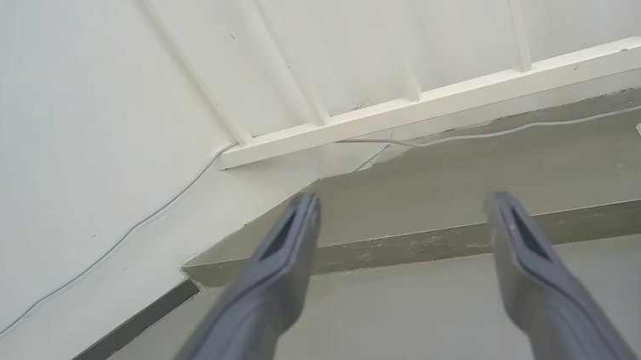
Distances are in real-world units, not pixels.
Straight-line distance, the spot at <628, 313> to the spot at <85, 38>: 38.2 in.
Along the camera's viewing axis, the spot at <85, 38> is 30.9 in out.
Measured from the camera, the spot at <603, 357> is 2.3 in away.
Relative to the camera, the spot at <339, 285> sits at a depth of 31.8 in.
